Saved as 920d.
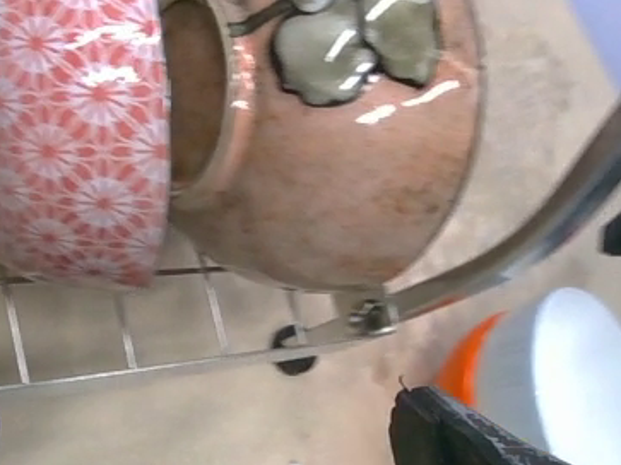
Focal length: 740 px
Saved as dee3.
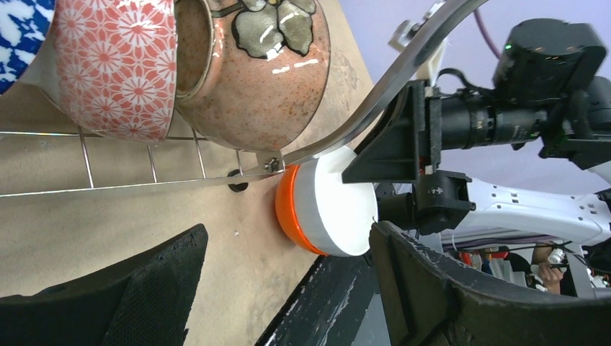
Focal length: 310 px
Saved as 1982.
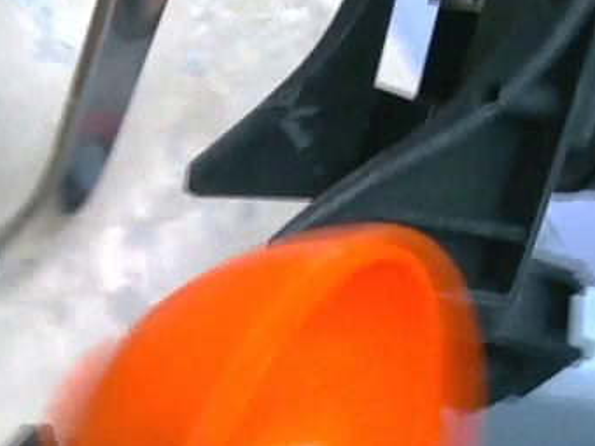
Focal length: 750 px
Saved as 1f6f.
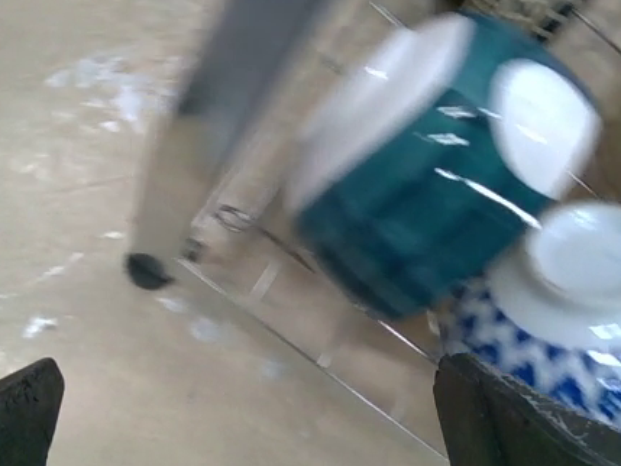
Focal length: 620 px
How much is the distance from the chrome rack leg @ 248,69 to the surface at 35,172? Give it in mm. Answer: 181 mm
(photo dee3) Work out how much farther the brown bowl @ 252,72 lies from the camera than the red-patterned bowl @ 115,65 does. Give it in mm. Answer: 44 mm
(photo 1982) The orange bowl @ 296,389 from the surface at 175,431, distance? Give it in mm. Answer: 65 mm
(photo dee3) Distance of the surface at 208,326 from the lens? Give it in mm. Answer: 260 mm
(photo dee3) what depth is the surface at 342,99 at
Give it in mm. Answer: 567 mm
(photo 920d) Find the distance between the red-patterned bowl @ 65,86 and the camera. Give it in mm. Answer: 162 mm
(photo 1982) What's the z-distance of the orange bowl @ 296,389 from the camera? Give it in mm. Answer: 168 mm
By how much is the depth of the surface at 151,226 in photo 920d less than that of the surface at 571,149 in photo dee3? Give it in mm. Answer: 114 mm
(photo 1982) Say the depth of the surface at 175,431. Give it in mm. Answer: 105 mm
